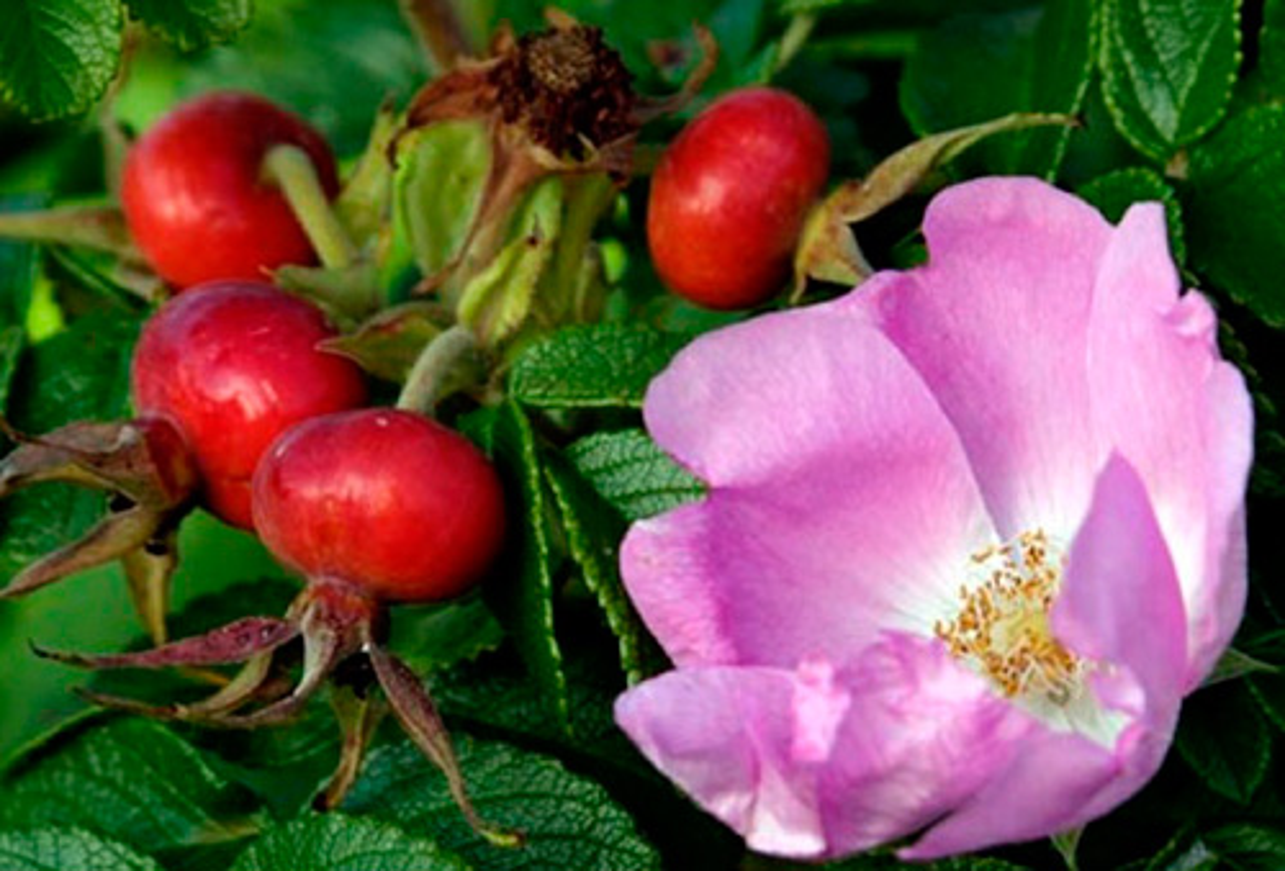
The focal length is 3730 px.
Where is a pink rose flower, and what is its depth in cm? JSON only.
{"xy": [947, 540], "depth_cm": 36.9}
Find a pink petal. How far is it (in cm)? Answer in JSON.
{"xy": [1173, 422], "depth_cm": 33.4}
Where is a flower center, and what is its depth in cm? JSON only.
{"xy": [1016, 623], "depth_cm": 36.8}
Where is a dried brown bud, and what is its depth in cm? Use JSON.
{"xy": [566, 91], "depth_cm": 39.7}
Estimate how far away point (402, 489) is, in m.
0.368
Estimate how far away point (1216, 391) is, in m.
0.323
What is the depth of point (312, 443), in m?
0.370
